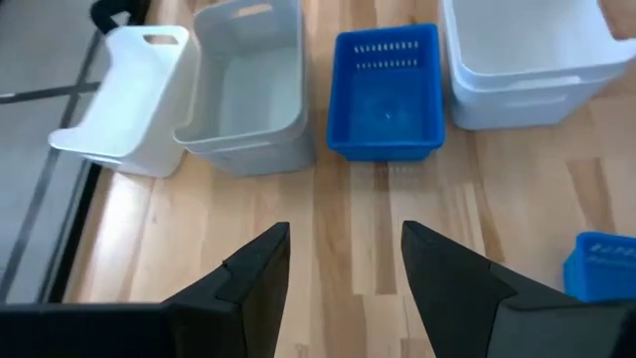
To bring the tool in line with the blue basket @ x=385, y=127, nudge it right.
Ignoring sideways offset, the blue basket @ x=385, y=127 is ahead of the fingertips along the gripper's pointing direction by 29 cm.
